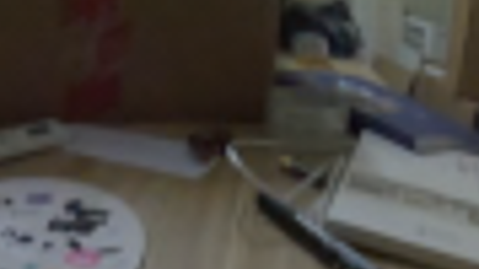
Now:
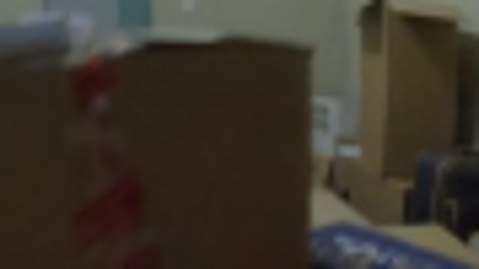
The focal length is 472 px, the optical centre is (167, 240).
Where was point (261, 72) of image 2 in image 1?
out of view
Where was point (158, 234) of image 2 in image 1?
[130, 15]
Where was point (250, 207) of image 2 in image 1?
[212, 1]
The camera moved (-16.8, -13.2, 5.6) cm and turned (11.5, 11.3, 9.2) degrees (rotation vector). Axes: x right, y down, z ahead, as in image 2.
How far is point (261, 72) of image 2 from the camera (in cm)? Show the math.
Match in image 1: out of view, so can't triangulate
Estimated depth ≈ 42.5 cm
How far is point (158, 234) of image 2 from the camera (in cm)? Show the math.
Match in image 1: (130, 15)
Lens distortion: too large to triangulate
Estimated depth ≈ 46.1 cm
